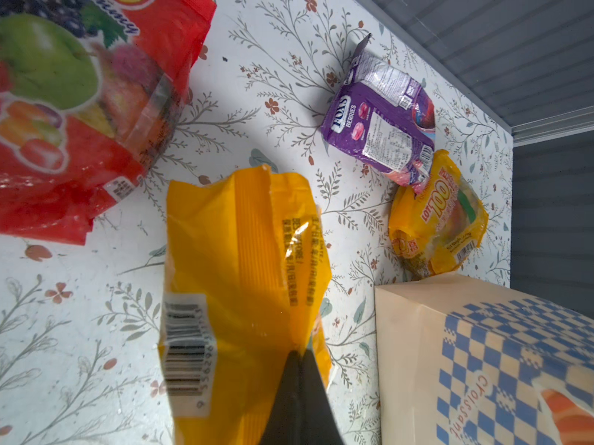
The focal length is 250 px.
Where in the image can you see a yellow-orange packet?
(240,270)

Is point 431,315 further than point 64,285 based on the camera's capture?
Yes

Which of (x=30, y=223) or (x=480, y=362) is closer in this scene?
(x=30, y=223)

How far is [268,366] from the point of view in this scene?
9.2 cm

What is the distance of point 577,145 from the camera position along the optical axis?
56.7 cm

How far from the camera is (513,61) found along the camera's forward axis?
43.7 cm

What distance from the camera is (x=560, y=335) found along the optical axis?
0.633 ft

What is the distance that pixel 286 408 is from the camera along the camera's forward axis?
0.067 metres

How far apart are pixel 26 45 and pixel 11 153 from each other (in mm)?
44

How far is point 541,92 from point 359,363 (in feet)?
2.056

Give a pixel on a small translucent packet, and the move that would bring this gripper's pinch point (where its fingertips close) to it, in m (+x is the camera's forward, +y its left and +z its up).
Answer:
(440, 215), offset (0.218, -0.180, 0.059)

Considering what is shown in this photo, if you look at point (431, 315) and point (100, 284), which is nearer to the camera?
point (100, 284)

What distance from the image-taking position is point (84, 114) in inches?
4.81

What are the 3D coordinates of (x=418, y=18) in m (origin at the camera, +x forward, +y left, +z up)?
(0.380, -0.186, 0.292)

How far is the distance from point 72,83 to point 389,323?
326 millimetres

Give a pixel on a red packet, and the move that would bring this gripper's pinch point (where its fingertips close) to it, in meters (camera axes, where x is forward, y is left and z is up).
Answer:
(39, 115), offset (0.019, 0.115, 0.096)

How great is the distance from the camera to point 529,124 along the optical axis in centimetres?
61.9

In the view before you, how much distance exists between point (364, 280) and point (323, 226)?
0.092m

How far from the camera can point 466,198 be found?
0.339m

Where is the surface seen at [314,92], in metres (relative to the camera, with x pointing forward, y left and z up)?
(0.272, -0.019, 0.132)
